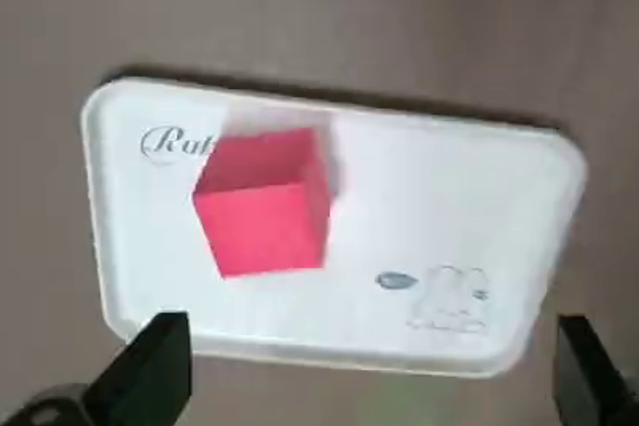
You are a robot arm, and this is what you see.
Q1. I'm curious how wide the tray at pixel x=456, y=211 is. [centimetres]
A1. 32.7 centimeters

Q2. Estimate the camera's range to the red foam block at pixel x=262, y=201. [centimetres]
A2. 34.6 centimeters

